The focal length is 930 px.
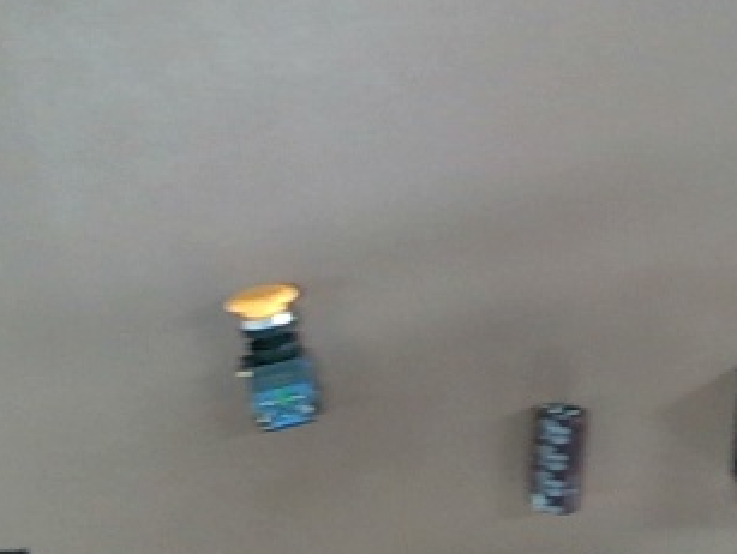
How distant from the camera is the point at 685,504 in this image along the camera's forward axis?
59.3 cm

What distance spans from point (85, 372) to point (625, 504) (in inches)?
13.52

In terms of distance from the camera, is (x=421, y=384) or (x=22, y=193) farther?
(x=421, y=384)

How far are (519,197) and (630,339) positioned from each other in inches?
4.44

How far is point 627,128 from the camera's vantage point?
0.551m

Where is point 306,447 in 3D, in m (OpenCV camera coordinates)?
(-0.038, 0.103, 0.570)

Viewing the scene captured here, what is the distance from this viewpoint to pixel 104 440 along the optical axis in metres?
0.560

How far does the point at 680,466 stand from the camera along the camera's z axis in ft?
1.930

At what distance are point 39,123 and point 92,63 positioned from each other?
0.150ft

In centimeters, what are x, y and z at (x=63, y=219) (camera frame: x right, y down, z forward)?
(-17.6, -3.4, 53.7)

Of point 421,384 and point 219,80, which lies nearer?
point 219,80

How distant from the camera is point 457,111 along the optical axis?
0.542m

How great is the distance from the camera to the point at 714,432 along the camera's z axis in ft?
1.924

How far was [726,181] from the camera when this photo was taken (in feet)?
1.838

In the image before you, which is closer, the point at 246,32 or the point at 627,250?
the point at 246,32

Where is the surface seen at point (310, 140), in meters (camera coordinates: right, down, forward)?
(-0.033, -0.080, 0.540)

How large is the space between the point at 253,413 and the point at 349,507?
8.4 centimetres

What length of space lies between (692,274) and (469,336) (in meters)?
0.143

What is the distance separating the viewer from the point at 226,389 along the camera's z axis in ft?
1.840

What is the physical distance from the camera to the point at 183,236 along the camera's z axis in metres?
0.544

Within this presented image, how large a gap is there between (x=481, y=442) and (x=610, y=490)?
0.090 m
